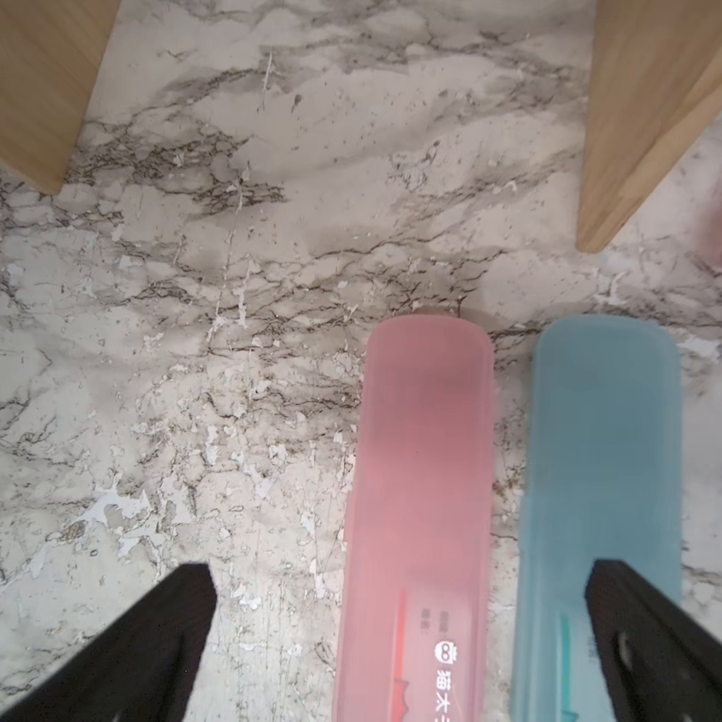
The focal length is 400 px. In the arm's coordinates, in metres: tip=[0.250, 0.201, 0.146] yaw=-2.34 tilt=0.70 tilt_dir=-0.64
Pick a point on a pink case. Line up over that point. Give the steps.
Pink case: pixel (418, 488)
Where the gripper would land: (415, 515)
Offset right in the picture ≈ 0.002 m
Offset up in the picture ≈ 0.013 m
Picture right, in the arm's axes = (cos(yaw), sin(yaw)) = (cos(-2.34), sin(-2.34)) = (-0.696, -0.718)
Picture up, in the arm's axes = (-sin(yaw), cos(yaw)) = (0.718, -0.696)
Move = offset right × picture right + offset up × picture up = 0.002 × (-0.696, -0.718) + 0.013 × (0.718, -0.696) = (0.008, -0.010) m
New position = tip + move = (0.250, 0.201) + (0.008, -0.010) = (0.258, 0.191) m
Length of the move = √(0.008² + (-0.010)²) = 0.013 m
Lined up before the move (within 0.02 m)? 0.013 < 0.02, so yes
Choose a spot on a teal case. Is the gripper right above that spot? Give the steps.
Teal case: pixel (603, 452)
Where the gripper would land: (415, 515)
Offset right in the picture ≈ 0.102 m
Offset up in the picture ≈ 0.033 m
Picture right, in the arm's axes = (cos(yaw), sin(yaw)) = (cos(-2.34), sin(-2.34)) = (-0.696, -0.718)
Picture up, in the arm's axes = (-sin(yaw), cos(yaw)) = (0.718, -0.696)
Move = offset right × picture right + offset up × picture up = 0.102 × (-0.696, -0.718) + 0.033 × (0.718, -0.696) = (-0.047, -0.096) m
New position = tip + move = (0.250, 0.201) + (-0.047, -0.096) = (0.203, 0.105) m
Length of the move = √((-0.047)² + (-0.096)²) = 0.107 m
Lined up (within 0.02 m)? 0.107 ≥ 0.02, so no
